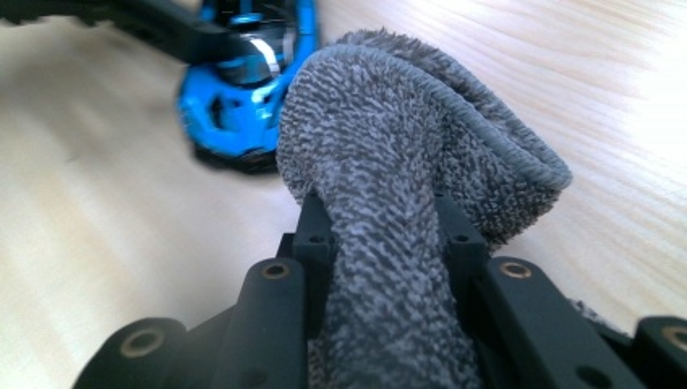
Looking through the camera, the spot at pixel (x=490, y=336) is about 2.5 in away.
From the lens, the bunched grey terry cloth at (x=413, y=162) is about 3.2 in away.
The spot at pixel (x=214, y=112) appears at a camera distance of 6.0 in.
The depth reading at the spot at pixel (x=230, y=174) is 6.3 in.
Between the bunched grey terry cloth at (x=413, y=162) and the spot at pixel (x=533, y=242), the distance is 3.3 in.
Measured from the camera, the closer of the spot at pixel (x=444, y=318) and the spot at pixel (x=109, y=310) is the spot at pixel (x=444, y=318).
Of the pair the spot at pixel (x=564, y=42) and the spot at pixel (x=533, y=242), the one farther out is the spot at pixel (x=564, y=42).
